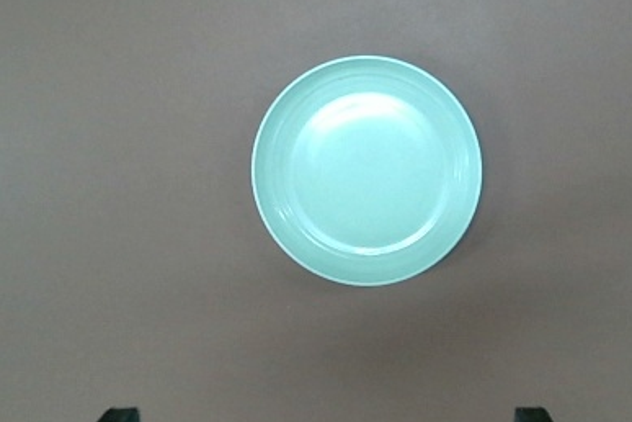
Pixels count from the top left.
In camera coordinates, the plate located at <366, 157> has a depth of 22.0 in.
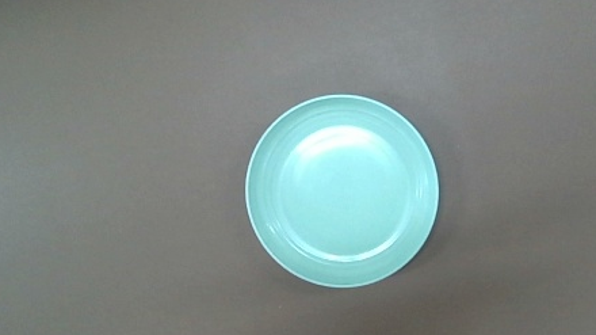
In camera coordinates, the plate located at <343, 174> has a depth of 21.8 in.
